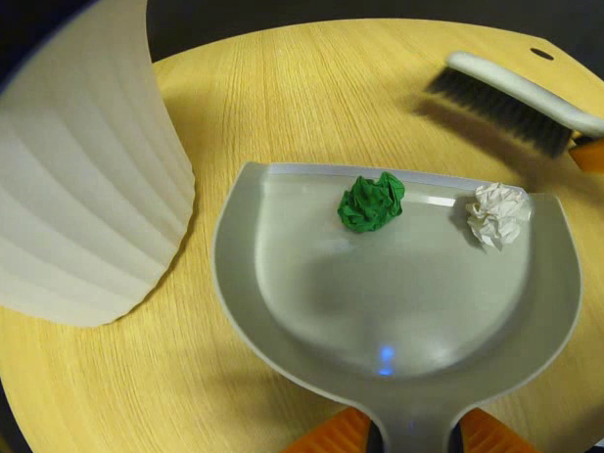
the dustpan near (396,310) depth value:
14.7cm
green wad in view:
YES
